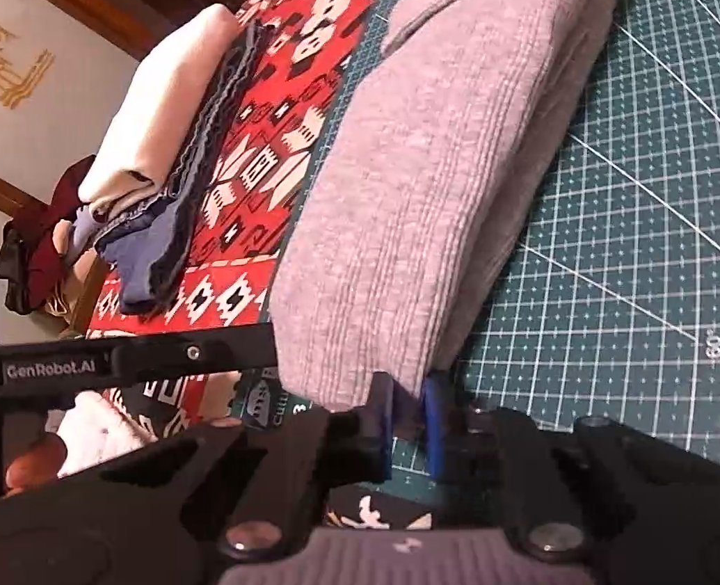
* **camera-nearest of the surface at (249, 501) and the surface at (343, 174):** the surface at (249, 501)
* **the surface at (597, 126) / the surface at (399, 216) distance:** 8.1 centimeters
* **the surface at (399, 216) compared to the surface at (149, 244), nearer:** the surface at (399, 216)
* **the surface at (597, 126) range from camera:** 16.6 centimeters
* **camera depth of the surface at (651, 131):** 14.9 centimeters
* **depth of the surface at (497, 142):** 15.9 centimeters
